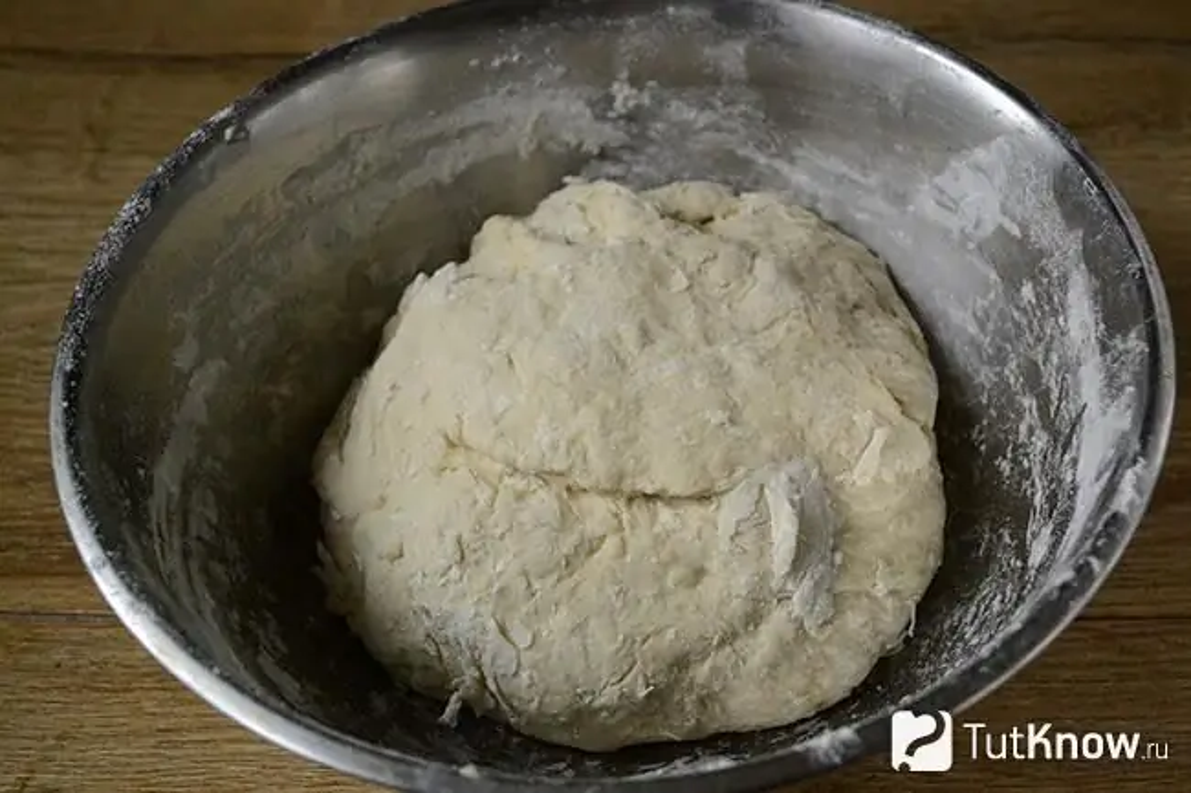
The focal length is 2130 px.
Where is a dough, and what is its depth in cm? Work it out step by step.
Position in the image: (640, 469)
Opposite edges: (327, 557), (931, 387)
Size in the image = √((931 - 327)² + (557 - 387)²) = 627 px
Actual size ≈ 16.0 cm
Depth = focal length · actual size / size in the image = 2130 · 16.0 / 627 = 54.4 cm
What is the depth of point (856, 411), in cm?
54.8
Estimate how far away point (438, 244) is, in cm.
61.6
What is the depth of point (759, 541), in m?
0.529
